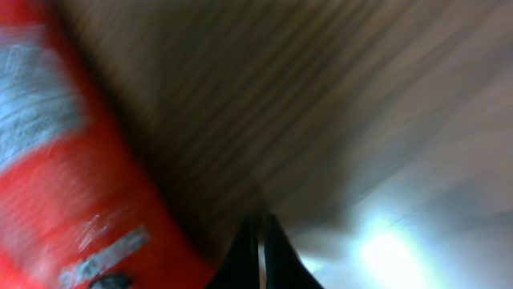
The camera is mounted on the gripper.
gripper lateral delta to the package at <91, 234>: Left: 2 inches.
